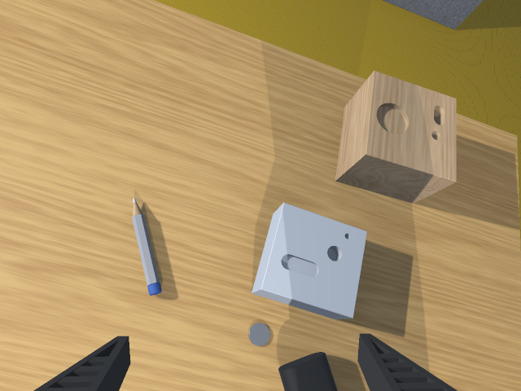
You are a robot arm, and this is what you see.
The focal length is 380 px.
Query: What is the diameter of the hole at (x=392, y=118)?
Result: ~0.034m
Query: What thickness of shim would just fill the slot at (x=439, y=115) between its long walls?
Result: ~0.012m
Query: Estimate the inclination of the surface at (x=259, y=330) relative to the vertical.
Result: ~90°
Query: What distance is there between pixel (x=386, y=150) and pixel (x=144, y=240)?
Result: ~0.229m
